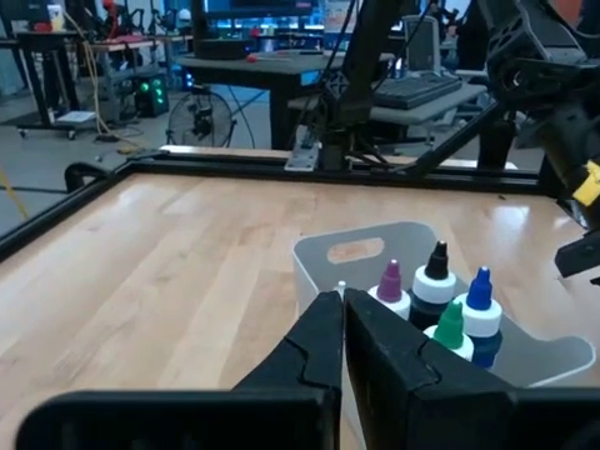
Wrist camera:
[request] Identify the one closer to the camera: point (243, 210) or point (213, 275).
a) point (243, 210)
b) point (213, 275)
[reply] b
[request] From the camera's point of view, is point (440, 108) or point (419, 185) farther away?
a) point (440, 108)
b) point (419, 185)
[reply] a
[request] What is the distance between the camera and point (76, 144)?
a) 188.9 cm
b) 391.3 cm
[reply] b
